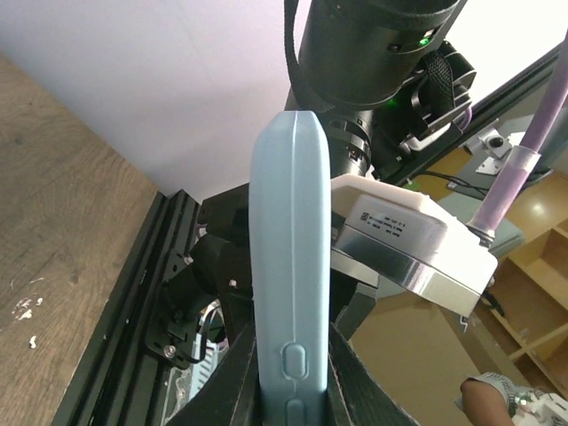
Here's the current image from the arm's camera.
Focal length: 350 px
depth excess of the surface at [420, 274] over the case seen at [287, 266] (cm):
4.8
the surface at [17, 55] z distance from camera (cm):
58.7
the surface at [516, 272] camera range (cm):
361.8
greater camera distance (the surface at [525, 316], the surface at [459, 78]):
surface at [525, 316]
